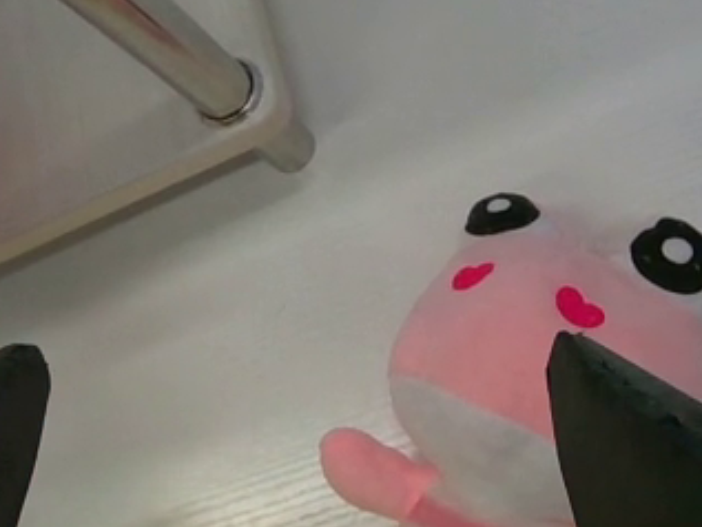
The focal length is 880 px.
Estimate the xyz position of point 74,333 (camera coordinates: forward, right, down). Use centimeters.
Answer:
(43.2, -13.8, 3.4)

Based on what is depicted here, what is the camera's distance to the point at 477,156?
1.256ft

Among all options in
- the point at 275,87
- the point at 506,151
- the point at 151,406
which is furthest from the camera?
the point at 151,406

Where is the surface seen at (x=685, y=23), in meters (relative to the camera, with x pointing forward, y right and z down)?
(0.365, 0.139, -0.100)

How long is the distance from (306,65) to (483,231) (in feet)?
0.481

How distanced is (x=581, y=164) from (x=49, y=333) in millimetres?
269

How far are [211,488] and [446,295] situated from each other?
15.6 cm

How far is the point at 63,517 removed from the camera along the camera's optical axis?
409 millimetres

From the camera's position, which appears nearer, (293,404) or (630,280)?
(630,280)

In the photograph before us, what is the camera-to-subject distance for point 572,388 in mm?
136

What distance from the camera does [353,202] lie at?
15.66 inches

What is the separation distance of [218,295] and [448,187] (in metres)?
0.118

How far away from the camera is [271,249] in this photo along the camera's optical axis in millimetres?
406

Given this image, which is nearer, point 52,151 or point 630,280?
point 630,280

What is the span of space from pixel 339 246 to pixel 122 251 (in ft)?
0.380

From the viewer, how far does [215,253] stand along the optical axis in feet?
1.364

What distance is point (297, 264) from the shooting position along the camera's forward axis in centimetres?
39.9

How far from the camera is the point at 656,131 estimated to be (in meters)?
0.359

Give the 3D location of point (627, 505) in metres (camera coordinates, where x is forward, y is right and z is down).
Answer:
(0.112, 0.035, 0.031)

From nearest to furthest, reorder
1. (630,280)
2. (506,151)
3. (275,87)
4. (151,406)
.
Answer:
(630,280) < (275,87) < (506,151) < (151,406)

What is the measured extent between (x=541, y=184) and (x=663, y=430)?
278mm

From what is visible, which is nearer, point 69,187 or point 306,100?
point 69,187

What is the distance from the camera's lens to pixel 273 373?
0.391 meters
